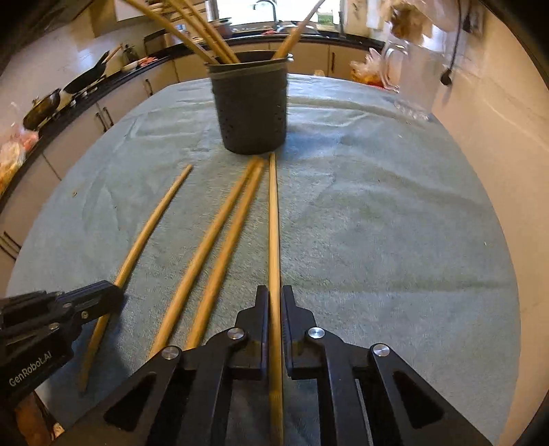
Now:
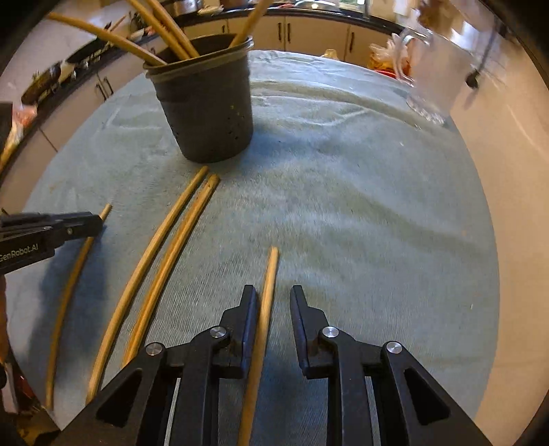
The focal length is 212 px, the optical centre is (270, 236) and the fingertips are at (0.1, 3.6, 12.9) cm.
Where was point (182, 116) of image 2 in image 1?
[235, 111]
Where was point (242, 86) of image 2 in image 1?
[282, 90]
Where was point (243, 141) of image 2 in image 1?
[282, 137]
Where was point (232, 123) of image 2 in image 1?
[277, 118]
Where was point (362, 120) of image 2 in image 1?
[367, 121]
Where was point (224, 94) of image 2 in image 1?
[270, 94]
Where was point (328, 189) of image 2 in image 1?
[357, 167]
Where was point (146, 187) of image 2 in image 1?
[196, 175]
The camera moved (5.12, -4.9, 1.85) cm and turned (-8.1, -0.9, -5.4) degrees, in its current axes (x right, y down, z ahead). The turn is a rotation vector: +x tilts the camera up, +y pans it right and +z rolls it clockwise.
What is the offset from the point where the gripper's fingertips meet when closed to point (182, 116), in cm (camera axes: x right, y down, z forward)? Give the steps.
In image 1: (235, 111)
Lens distortion: too large to triangulate
Estimated depth: about 12.9 cm
Right of the camera: about -6.5 cm
Down from the camera: about -9.0 cm
From the fingertips = (right, down, depth) - fingertips = (-6.5, -9.0, 12.9) - (0.1, 3.6, 12.9) = (-6.6, -12.6, 0.0) cm
Between the fingers? no
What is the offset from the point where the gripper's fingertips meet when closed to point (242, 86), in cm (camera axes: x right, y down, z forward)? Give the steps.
In image 1: (282, 90)
Lens distortion: too large to triangulate
Estimated depth: about 12.6 cm
Right of the camera: about -2.1 cm
Down from the camera: about -11.1 cm
From the fingertips = (right, down, depth) - fingertips = (-2.1, -11.1, 12.6) - (0.1, 3.6, 12.9) = (-2.2, -14.7, -0.3) cm
Between the fingers? no
